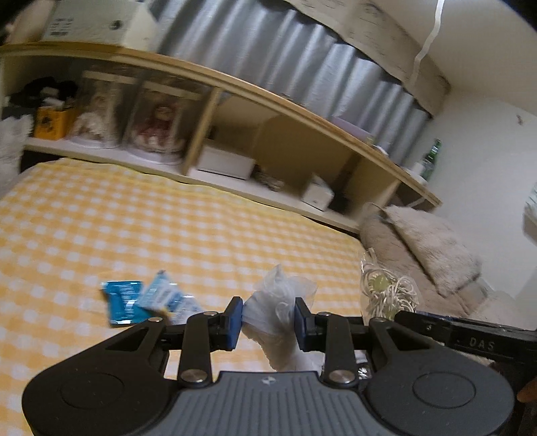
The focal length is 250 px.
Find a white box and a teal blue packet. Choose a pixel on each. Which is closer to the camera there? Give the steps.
White box: at (318, 194), depth ≈ 86.4 cm
Teal blue packet: at (124, 312), depth ≈ 28.3 cm
Comparison: 28.3 < 86.4
Closer: teal blue packet
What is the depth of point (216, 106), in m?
0.643
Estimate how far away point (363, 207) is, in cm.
95.1
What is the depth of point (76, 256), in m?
0.305
